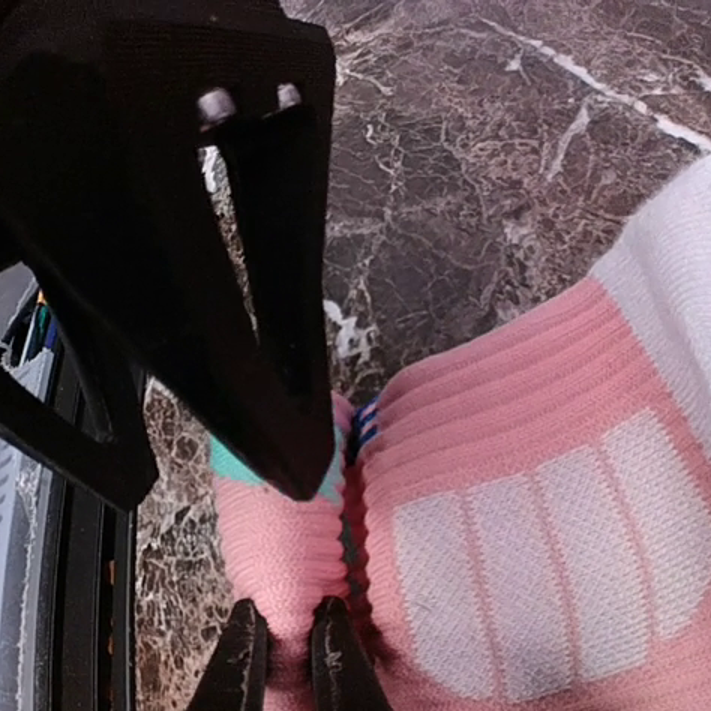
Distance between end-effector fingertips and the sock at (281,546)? about 1.9 centimetres
